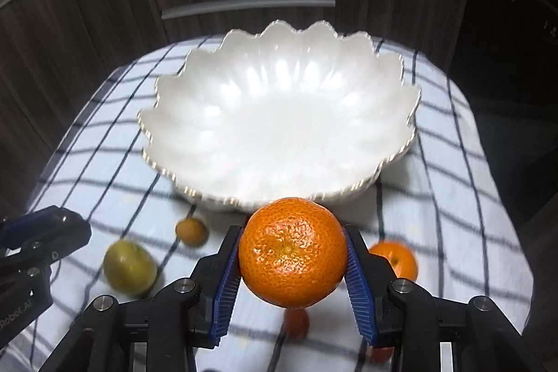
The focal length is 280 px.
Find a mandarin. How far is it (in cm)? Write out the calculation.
Location: (292, 251)
Edges: (238, 253), (347, 253)
Span in pixels = 347 - 238 = 109 px
Real span ≈ 3.9 cm
Depth = focal length × real span / span in pixels = 280 × 3.9 / 109 = 10.0 cm
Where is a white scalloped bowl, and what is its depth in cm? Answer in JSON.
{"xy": [394, 97], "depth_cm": 27.5}
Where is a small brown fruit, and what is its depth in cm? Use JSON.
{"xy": [191, 231], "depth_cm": 22.5}
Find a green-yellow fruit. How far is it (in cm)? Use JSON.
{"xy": [130, 267], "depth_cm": 18.2}
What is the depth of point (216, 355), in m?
0.17
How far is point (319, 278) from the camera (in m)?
0.09
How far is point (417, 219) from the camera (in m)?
0.23
